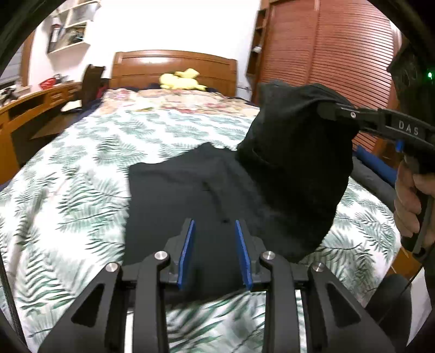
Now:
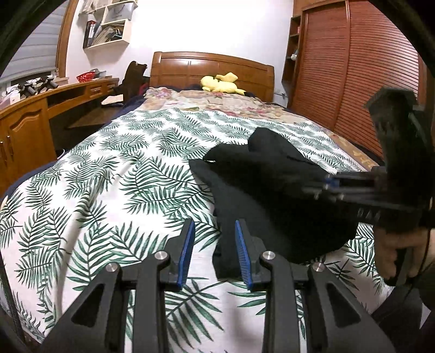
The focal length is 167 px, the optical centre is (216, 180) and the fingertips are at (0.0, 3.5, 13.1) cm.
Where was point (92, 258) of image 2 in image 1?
[28, 281]
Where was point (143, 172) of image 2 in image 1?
[75, 187]
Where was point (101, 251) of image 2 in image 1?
[34, 273]
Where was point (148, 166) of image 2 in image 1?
[81, 180]
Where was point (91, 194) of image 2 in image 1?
[29, 216]
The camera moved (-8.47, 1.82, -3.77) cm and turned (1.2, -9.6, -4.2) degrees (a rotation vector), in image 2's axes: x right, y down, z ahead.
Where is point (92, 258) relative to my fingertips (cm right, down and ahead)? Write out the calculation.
Same point in image 1: (28, 281)
Lens distortion: too large to triangulate
Depth by eye ~ 14.8 cm
Right of the camera ~ -15.3 cm
Down from the camera ~ 9.7 cm
Offset = (right, down, depth) - fingertips = (-15.3, 9.7, 14.8) - (0.0, 3.5, 13.1) = (-15.3, 6.2, 1.7) cm
Between the fingers? no
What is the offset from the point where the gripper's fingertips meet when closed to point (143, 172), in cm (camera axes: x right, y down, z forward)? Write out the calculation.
Same point in image 1: (75, 187)
Lens distortion: too large to triangulate
Depth by eye ~ 32.4 cm
Right of the camera ~ -15.1 cm
Down from the camera ~ -1.7 cm
Offset = (right, down, depth) - fingertips = (-15.1, -1.7, 32.4) - (0.0, 3.5, 13.1) = (-15.1, -5.2, 19.3) cm
Between the fingers? no
